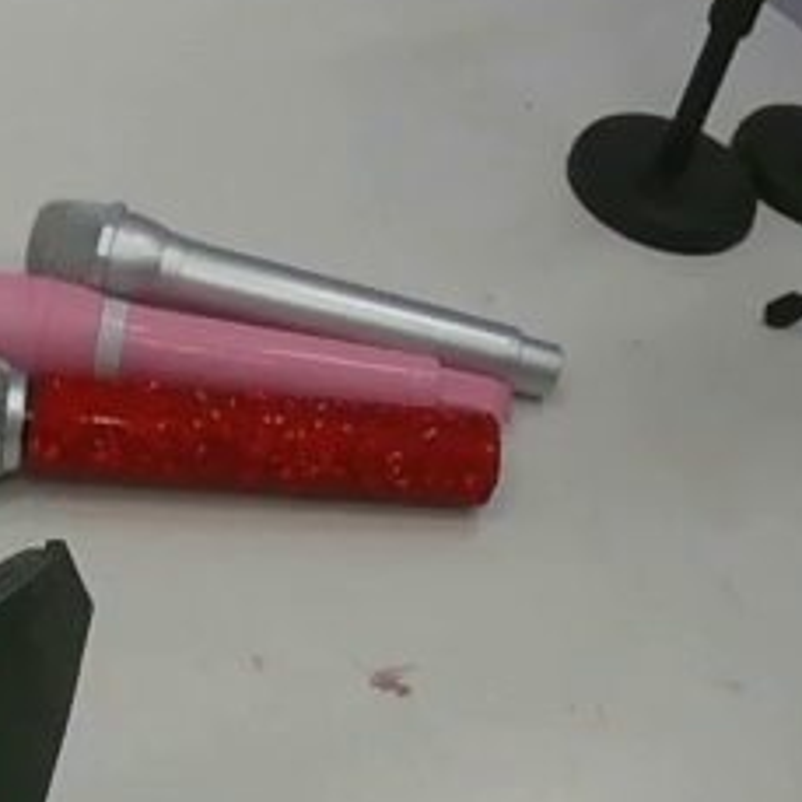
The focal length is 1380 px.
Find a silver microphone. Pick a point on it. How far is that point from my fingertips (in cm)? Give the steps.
Where the fingertips would meet: at (465, 585), depth ~ 14.9 cm
Silver microphone: at (306, 292), depth ~ 59.4 cm
Ahead = object depth - fingertip depth = 59.4 - 14.9 = 44.5 cm
Right of the fingertips ~ -8.8 cm
Down from the fingertips ~ -7.1 cm
Distance = sqrt(ahead**2 + right**2 + down**2) = sqrt(44.5**2 + (-8.8)**2 + (-7.1)**2) = 45.9 cm
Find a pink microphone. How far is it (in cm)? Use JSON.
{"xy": [183, 330], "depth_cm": 55.8}
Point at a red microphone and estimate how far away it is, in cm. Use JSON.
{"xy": [253, 439], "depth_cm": 53.1}
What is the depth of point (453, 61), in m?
0.815
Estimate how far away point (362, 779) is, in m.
0.482
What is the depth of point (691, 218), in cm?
74.4
